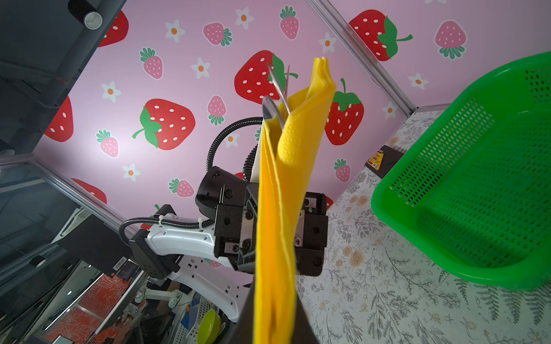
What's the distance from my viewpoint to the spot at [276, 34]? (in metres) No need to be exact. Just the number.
0.66
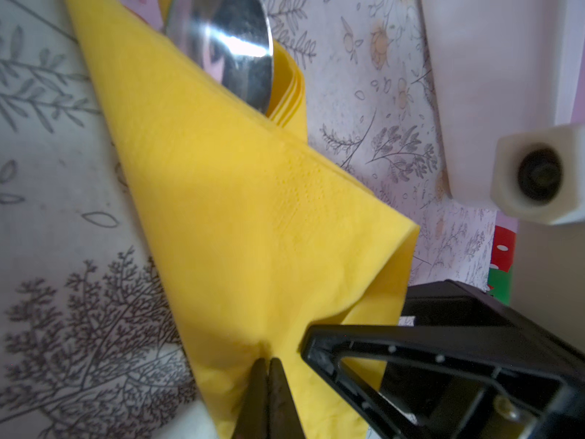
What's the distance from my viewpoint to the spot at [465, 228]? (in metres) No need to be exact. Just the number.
0.32
